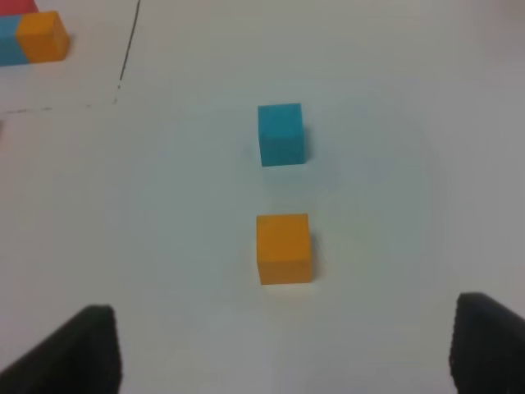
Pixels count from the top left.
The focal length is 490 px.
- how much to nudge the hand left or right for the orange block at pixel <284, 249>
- 1.3 cm to the right
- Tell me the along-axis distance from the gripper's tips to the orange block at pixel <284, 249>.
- about 22.3 cm
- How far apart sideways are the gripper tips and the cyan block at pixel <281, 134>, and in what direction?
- 1.5 cm to the right
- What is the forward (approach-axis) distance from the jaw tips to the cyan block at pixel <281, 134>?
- about 32.3 cm
